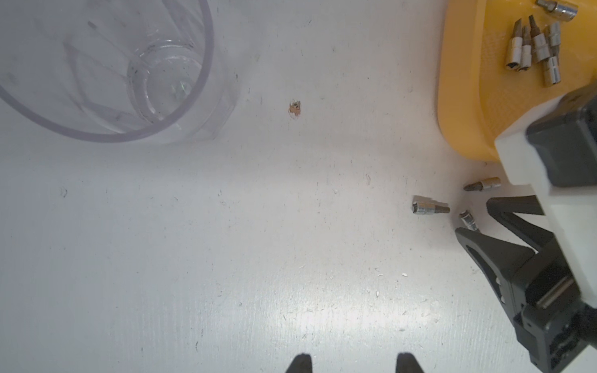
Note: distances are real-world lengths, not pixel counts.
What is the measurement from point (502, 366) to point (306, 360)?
0.291m

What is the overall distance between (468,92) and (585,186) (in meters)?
0.090

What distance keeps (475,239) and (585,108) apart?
11.0 cm

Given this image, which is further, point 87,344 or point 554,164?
point 87,344

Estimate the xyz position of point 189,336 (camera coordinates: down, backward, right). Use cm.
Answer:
(10.8, -21.1, -8.2)

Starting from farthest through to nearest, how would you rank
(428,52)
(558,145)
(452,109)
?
(428,52) > (452,109) > (558,145)

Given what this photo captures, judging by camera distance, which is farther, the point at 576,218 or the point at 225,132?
the point at 225,132

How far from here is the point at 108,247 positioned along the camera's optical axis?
0.663 ft

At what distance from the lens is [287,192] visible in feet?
0.697

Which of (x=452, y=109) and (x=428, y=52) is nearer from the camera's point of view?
(x=452, y=109)

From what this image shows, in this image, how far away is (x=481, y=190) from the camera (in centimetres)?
22.1

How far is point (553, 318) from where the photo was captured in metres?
0.122

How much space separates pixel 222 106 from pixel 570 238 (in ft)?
0.707

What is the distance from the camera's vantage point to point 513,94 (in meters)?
0.222

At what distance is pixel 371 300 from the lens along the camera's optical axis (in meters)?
0.229

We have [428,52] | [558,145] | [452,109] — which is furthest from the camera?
[428,52]

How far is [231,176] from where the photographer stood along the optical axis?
8.18 inches

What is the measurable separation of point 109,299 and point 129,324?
2.2 cm

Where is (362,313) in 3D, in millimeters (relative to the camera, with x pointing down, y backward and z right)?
(106, -228, 58)

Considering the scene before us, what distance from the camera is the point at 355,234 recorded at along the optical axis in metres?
0.223

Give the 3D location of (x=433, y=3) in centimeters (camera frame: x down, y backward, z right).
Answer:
(-13.9, -21.4, 11.0)

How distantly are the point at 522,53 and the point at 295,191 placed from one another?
22.2cm

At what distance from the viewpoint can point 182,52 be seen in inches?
7.54
